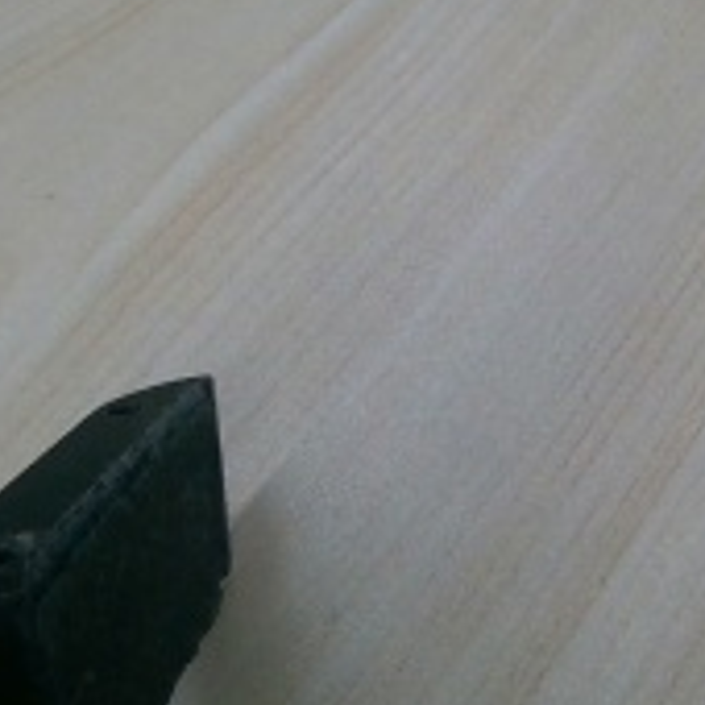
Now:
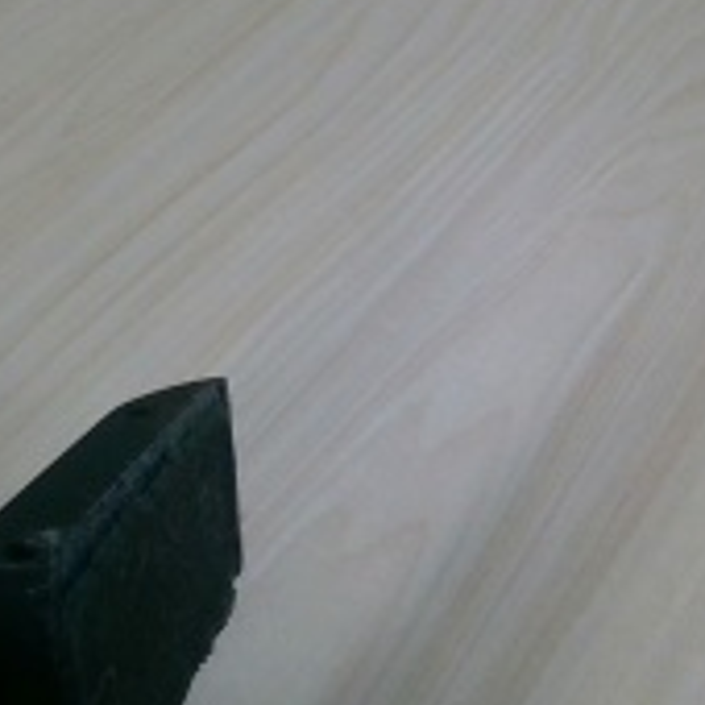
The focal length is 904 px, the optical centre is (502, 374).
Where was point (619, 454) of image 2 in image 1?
[243, 347]
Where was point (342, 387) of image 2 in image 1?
out of view
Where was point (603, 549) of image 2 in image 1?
hidden
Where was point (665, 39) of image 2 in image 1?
out of view
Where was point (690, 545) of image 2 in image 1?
[372, 551]
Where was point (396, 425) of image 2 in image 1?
out of view
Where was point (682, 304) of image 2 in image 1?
[434, 57]
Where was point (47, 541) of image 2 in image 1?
on the gripper
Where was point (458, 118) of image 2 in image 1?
out of view
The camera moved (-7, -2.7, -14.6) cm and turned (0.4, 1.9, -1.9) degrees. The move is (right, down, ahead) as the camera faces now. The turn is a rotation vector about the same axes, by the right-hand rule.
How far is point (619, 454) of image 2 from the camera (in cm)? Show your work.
In image 1: (243, 347)
Lens distortion: small
With the camera's turn undone = (243, 347) rotated by (-0.4, -1.9, 1.9) degrees = (211, 344)
Parallax in x = 211 - 619 = -408 px
Pixels from centre = 211 - 502 = -291 px
Depth = (focal length · move right - pixels from centre · move ahead) / parallax = (904 · (-7) - (-291) · (-14.6)) / (-408) = (-6328 - 4248.6) / (-408) = -10576.6 / (-408) = 25.9 cm
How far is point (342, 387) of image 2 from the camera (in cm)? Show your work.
In image 1: out of view, so can't triangulate
Depth ≈ 26.6 cm
